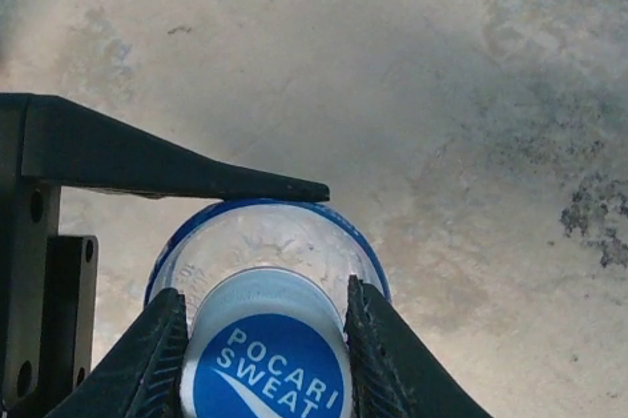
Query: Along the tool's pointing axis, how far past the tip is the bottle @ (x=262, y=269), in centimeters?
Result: 0.7 cm
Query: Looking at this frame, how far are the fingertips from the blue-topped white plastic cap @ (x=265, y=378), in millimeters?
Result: 12 mm
